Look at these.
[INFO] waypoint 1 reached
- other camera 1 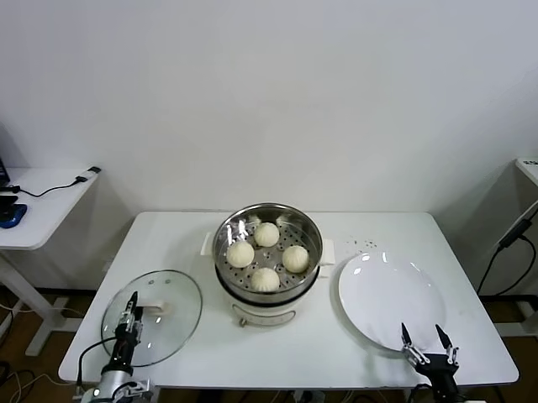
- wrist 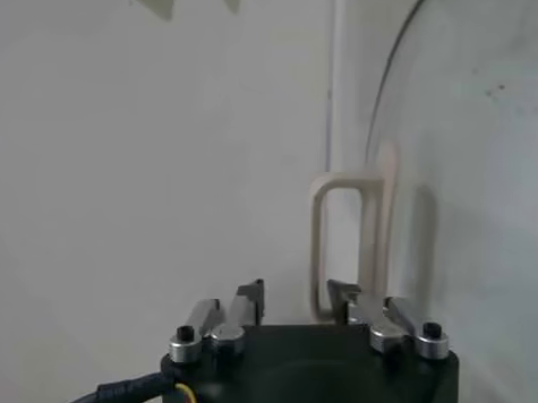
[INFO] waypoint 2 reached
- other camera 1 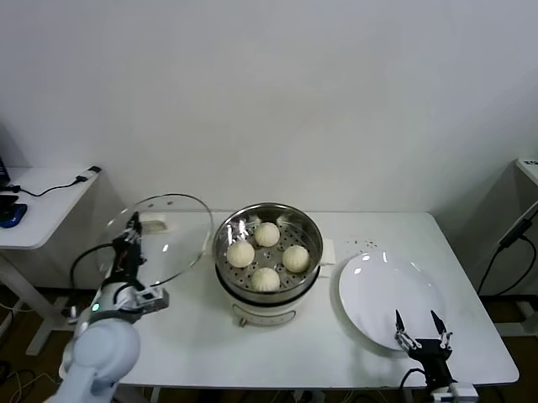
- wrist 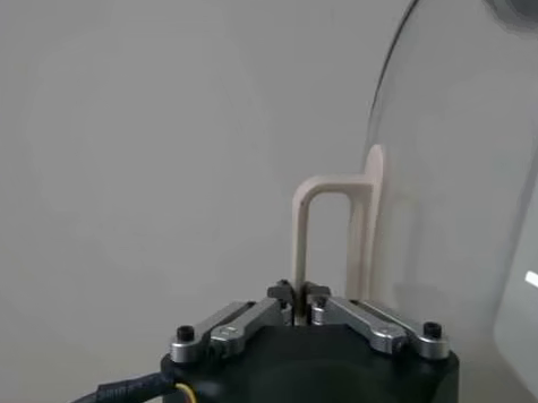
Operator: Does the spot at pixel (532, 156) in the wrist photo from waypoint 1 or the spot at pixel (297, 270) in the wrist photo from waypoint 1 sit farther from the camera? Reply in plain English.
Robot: From the camera's viewpoint, the farther of the spot at pixel (532, 156) in the wrist photo from waypoint 1 and the spot at pixel (297, 270) in the wrist photo from waypoint 1 is the spot at pixel (297, 270) in the wrist photo from waypoint 1.
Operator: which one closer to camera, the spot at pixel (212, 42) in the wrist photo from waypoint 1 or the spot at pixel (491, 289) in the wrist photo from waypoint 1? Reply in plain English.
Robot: Depth-wise, of the spot at pixel (212, 42) in the wrist photo from waypoint 1 and the spot at pixel (491, 289) in the wrist photo from waypoint 1, the nearer is the spot at pixel (491, 289) in the wrist photo from waypoint 1.
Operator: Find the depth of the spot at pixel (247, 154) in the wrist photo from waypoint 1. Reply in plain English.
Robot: The range from the camera to the spot at pixel (247, 154) in the wrist photo from waypoint 1 is 62.1 cm.
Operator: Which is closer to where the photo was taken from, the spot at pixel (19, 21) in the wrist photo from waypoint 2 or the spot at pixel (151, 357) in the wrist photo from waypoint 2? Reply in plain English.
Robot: From the camera's viewpoint, the closer of the spot at pixel (19, 21) in the wrist photo from waypoint 2 and the spot at pixel (151, 357) in the wrist photo from waypoint 2 is the spot at pixel (19, 21) in the wrist photo from waypoint 2.
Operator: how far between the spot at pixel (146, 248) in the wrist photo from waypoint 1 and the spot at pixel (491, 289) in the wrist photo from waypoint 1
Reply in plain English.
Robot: The estimated distance from the spot at pixel (491, 289) in the wrist photo from waypoint 1 to the spot at pixel (146, 248) in the wrist photo from waypoint 1 is 58.9 cm.
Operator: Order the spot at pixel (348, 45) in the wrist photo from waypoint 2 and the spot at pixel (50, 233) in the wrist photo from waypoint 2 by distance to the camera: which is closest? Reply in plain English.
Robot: Comparing the spot at pixel (348, 45) in the wrist photo from waypoint 2 with the spot at pixel (50, 233) in the wrist photo from waypoint 2, the nearer to the camera is the spot at pixel (348, 45) in the wrist photo from waypoint 2.
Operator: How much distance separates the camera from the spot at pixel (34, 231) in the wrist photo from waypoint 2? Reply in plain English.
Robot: The spot at pixel (34, 231) in the wrist photo from waypoint 2 appears at a camera distance of 61.5 cm.
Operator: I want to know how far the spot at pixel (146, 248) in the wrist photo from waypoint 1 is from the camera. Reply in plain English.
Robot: The spot at pixel (146, 248) in the wrist photo from waypoint 1 has a depth from the camera of 65.5 cm.
